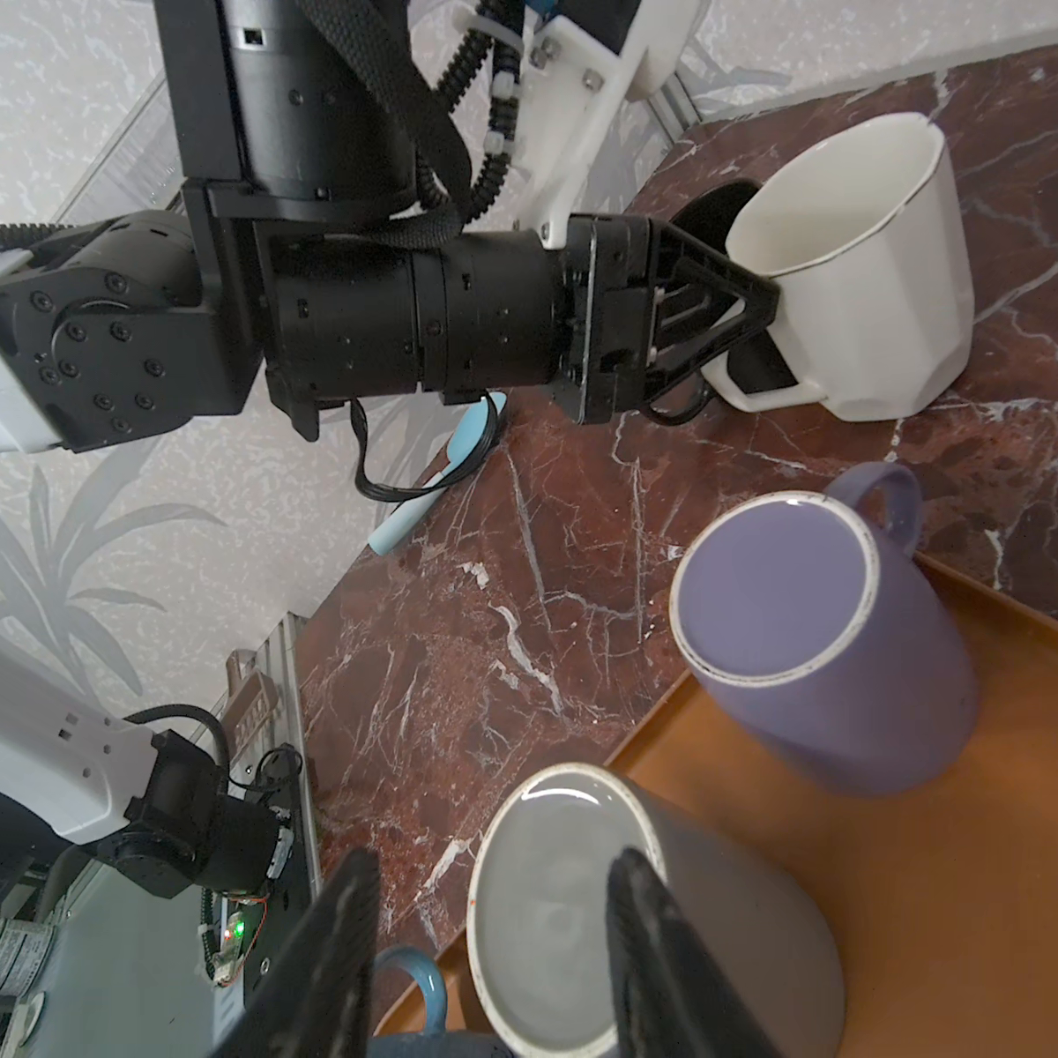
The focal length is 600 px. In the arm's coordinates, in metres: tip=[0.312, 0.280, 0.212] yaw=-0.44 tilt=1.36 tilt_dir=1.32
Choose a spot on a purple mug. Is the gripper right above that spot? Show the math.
Purple mug: at (815, 633)
Spot straight below the gripper: (888, 1043)
Error right in the image ~ 0.045 m, after correcting for the viewing angle (in raw pixels, the point is left of the landing spot)
Error up in the image ~ 0.084 m
Image right, in the arm's axes = (cos(yaw), sin(yaw)) = (cos(-0.44), sin(-0.44)) = (0.905, -0.426)
Image up, in the arm's axes = (-sin(yaw), cos(yaw)) = (0.426, 0.905)
Move = error right * image right + error up * image up = 0.045 * (0.905, -0.426) + 0.084 * (0.426, 0.905) = (0.077, 0.057) m
New position = tip + move = (0.312, 0.280) + (0.077, 0.057) = (0.389, 0.337) m
Distance to move = sqrt(0.077**2 + 0.057**2) = 0.096 m
Lined up (within 0.02 m)? 0.096 >= 0.02, so no
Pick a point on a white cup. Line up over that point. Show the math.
White cup: at (890, 317)
Spot straight below the gripper: (888, 1043)
Error right in the image ~ 0.124 m
Error up in the image ~ 0.206 m
Image right, in the arm's axes = (cos(yaw), sin(yaw)) = (cos(-0.44), sin(-0.44)) = (0.905, -0.426)
Image up, in the arm's axes = (-sin(yaw), cos(yaw)) = (0.426, 0.905)
Move = error right * image right + error up * image up = 0.124 * (0.905, -0.426) + 0.206 * (0.426, 0.905) = (0.200, 0.134) m
New position = tip + move = (0.312, 0.280) + (0.200, 0.134) = (0.512, 0.414) m
Distance to move = sqrt(0.200**2 + 0.134**2) = 0.241 m
Lined up before moving (within 0.02 m)? 0.241 >= 0.02, so no
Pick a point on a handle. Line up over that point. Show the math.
Handle: at (873, 475)
Spot straight below the gripper: (888, 1043)
Error right in the image ~ 0.086 m, after correcting for the viewing angle (in raw pixels, the point is left of the landing spot)
Error up in the image ~ 0.148 m
Image right, in the arm's axes = (cos(yaw), sin(yaw)) = (cos(-0.44), sin(-0.44)) = (0.905, -0.426)
Image up, in the arm's axes = (-sin(yaw), cos(yaw)) = (0.426, 0.905)
Move = error right * image right + error up * image up = 0.086 * (0.905, -0.426) + 0.148 * (0.426, 0.905) = (0.141, 0.097) m
New position = tip + move = (0.312, 0.280) + (0.141, 0.097) = (0.453, 0.377) m
Distance to move = sqrt(0.141**2 + 0.097**2) = 0.171 m
Lined up before moving (within 0.02 m)? 0.171 >= 0.02, so no
